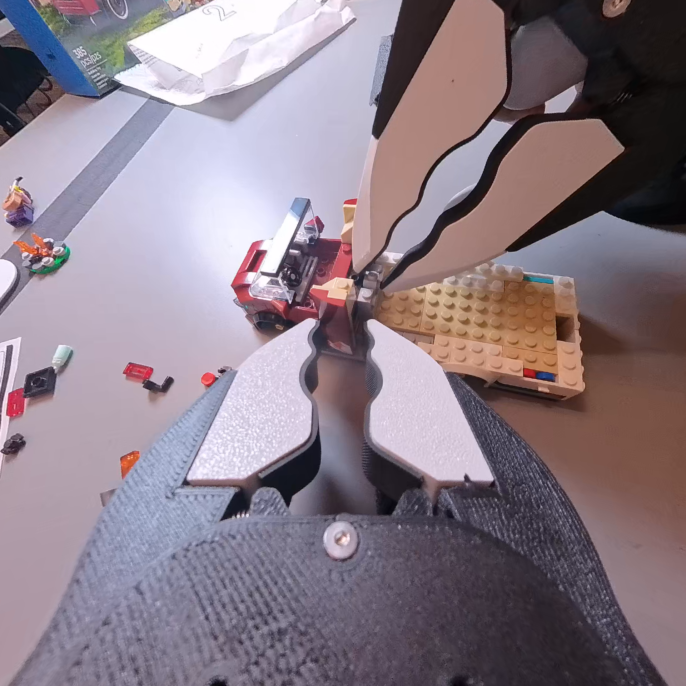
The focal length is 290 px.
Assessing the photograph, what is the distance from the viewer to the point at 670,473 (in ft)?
0.42

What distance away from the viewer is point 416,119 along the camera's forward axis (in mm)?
95

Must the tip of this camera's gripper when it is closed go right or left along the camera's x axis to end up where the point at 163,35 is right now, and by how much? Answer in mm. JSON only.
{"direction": "left", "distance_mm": 210}

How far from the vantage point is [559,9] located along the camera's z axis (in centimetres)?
7.8

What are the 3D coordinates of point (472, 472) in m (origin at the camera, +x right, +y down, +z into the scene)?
(0.029, 0.029, 0.065)

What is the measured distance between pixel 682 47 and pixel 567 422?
0.13 m

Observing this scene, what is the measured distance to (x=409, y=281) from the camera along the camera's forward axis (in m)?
0.13

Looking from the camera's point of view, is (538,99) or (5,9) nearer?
(538,99)

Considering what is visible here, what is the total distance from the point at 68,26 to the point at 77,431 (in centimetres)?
45.8

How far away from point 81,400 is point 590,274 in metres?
0.32

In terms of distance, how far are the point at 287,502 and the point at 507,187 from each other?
4.81 inches

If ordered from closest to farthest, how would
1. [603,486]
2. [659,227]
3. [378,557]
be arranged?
1. [378,557]
2. [603,486]
3. [659,227]

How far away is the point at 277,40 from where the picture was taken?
0.33 meters

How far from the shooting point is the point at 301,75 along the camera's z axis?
336 millimetres

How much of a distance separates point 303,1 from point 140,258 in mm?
396

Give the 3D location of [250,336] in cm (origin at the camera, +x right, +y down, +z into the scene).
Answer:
(-5.9, -0.4, 18.3)

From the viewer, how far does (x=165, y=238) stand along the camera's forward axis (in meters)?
0.23

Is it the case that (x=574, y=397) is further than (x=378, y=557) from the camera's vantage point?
Yes

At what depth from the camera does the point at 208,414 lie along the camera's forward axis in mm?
79

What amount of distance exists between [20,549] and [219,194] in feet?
0.86

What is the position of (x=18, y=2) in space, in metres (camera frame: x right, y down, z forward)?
(-0.339, -0.356, 0.300)

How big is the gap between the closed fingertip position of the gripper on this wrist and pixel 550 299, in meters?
0.11

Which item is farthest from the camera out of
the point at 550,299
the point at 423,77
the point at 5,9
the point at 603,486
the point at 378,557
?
the point at 5,9

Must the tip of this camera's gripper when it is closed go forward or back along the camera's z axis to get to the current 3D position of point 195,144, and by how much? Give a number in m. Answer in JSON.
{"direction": "forward", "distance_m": 0.150}

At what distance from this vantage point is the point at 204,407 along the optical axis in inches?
3.18

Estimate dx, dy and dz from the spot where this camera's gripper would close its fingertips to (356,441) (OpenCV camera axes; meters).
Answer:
(0.007, 0.059, 0.003)

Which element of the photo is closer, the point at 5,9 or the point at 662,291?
the point at 662,291
